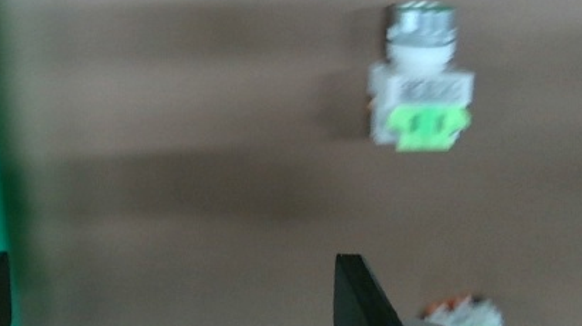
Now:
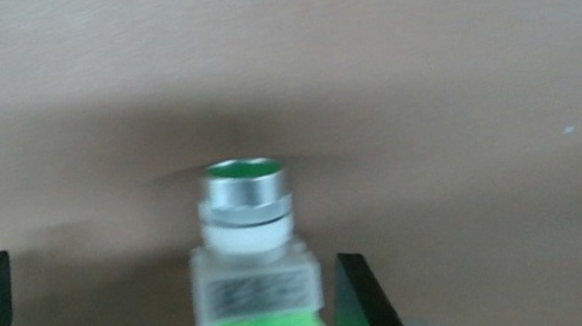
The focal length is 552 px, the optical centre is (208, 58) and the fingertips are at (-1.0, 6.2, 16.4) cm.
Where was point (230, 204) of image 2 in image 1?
[416, 29]
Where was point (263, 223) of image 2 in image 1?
[436, 45]
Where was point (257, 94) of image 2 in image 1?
out of view
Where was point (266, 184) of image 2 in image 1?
[443, 18]
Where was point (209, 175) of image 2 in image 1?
[402, 9]
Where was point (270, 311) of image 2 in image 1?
[435, 103]
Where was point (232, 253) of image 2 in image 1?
[412, 63]
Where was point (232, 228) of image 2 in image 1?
[412, 47]
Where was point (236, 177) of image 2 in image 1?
[423, 12]
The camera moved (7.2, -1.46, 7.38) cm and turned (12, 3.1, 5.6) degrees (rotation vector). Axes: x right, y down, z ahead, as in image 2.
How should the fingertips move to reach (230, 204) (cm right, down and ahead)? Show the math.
In image 1: (416, 29)
Lens distortion: small
Without the rotation = (416, 29) rotated by (-12, -3.1, -5.6) degrees = (386, 126)
Disparity in x = 386 - 230 = 156 px
Pixels from centre = 386 - 208 = 178 px
Depth = (focal length × move right - pixels from centre × move ahead) / disparity = (552 × 7.2 - 178 × 7.38) / 156 = (3974.4 - 1313.64) / 156 = 2660.76 / 156 = 17.1 cm
Right of the camera = (x - centre x) × depth / focal length = (230 - 208) × 17.1 / 552 = 0.7 cm
Down from the camera = (y - centre y) × depth / focal length = (204 - 58) × 17.1 / 552 = 4.5 cm
Offset = (right, down, depth) - fingertips = (0.7, 4.5, 17.1) - (-1.0, 6.2, 16.4) = (1.7, -1.7, 0.7) cm
Between the fingers? maybe
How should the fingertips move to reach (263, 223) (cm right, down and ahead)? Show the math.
In image 1: (436, 45)
Lens distortion: small
Without the rotation = (436, 45) rotated by (-12, -3.1, -5.6) degrees = (408, 140)
Disparity in x = 408 - 263 = 145 px
Pixels from centre = 408 - 208 = 200 px
Depth = (focal length × move right - pixels from centre × move ahead) / disparity = (552 × 7.2 - 200 × 7.38) / 145 = (3974.4 - 1476) / 145 = 2498.4 / 145 = 17.2 cm
Right of the camera = (x - centre x) × depth / focal length = (263 - 208) × 17.2 / 552 = 1.7 cm
Down from the camera = (y - centre y) × depth / focal length = (223 - 58) × 17.2 / 552 = 5.1 cm
Offset = (right, down, depth) - fingertips = (1.7, 5.1, 17.2) - (-1.0, 6.2, 16.4) = (2.7, -1.1, 0.8) cm
Between the fingers? maybe
